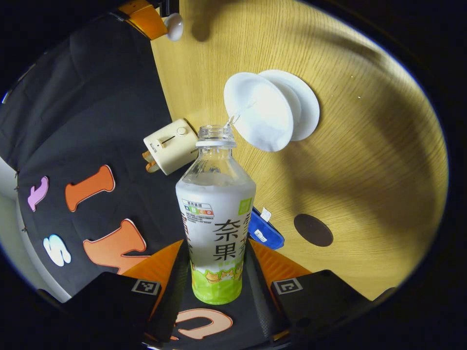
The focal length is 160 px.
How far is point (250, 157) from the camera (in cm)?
35.7
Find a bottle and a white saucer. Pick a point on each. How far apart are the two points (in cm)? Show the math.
Bottle: at (215, 186), depth ≈ 9.2 cm
White saucer: at (306, 123), depth ≈ 15.6 cm
Difference in the image plane ≈ 13.9 cm
Depth difference = 15.6 − 9.2 = 6.4 cm
Distance = √(difference in the image plane² + depth difference²) = √(13.9² + 6.4²) = 15.3 cm
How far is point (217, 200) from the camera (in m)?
0.09
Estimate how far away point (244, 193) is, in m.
0.09
